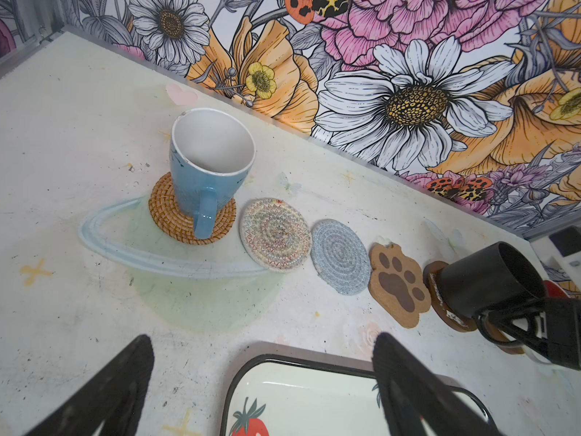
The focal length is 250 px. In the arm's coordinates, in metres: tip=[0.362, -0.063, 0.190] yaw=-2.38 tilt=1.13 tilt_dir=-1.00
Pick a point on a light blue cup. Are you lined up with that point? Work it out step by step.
Light blue cup: at (212, 142)
Spot straight below the gripper: (191, 380)
Error right in the image ≈ -0.022 m, ignoring height (the point only appears right of the landing spot because of the viewpoint)
Error up in the image ≈ 0.207 m
Image right, in the arm's axes = (cos(yaw), sin(yaw)) = (cos(-2.38), sin(-2.38)) = (-0.724, -0.690)
Image up, in the arm's axes = (-sin(yaw), cos(yaw)) = (0.690, -0.724)
Move = error right × image right + error up × image up = -0.022 × (-0.724, -0.690) + 0.207 × (0.690, -0.724) = (0.159, -0.135) m
Goal = tip + move = (0.362, -0.063) + (0.159, -0.135) = (0.521, -0.198) m
Length of the move = √(0.159² + (-0.135)²) = 0.209 m
Lined up (within 0.02 m)? 0.209 ≥ 0.02, so no
